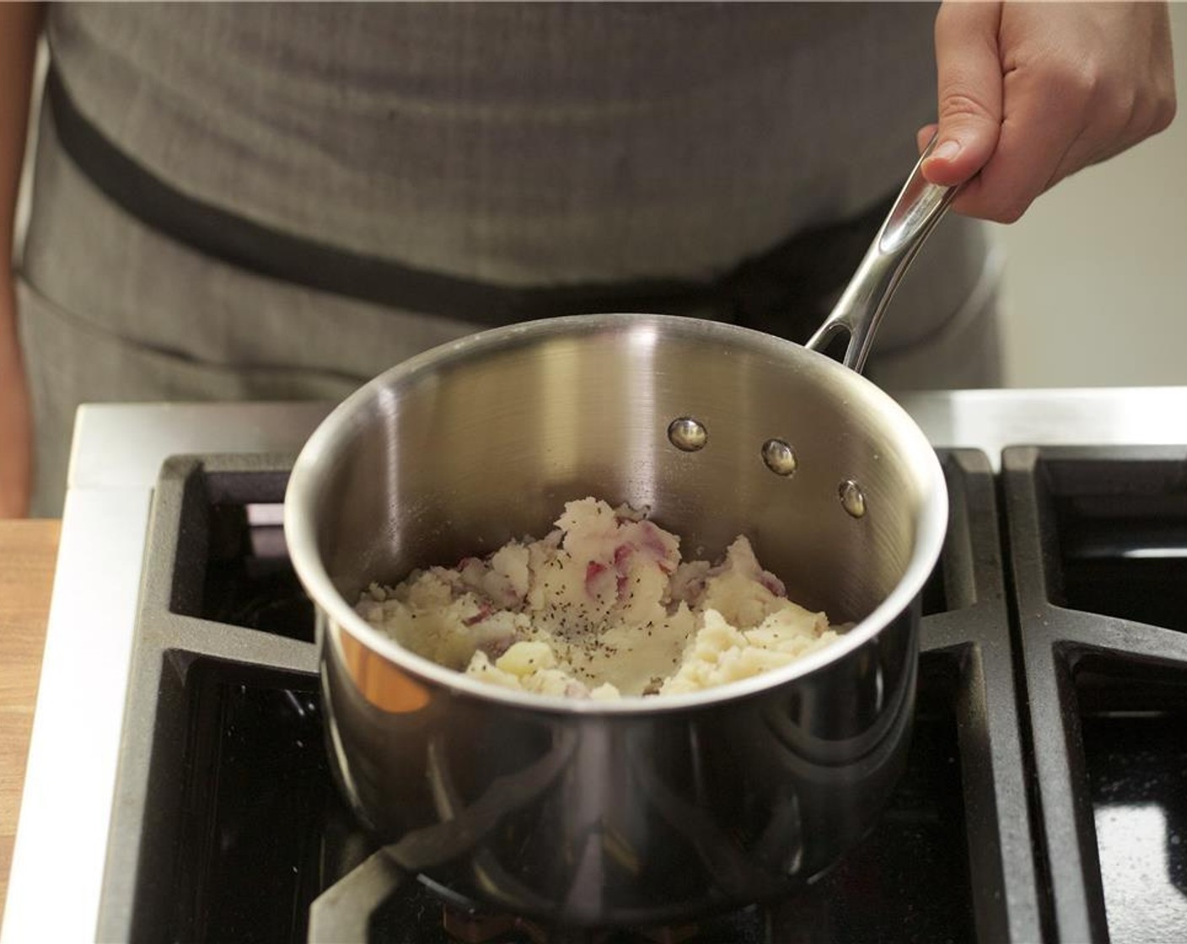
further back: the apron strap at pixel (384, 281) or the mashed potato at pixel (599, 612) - the apron strap
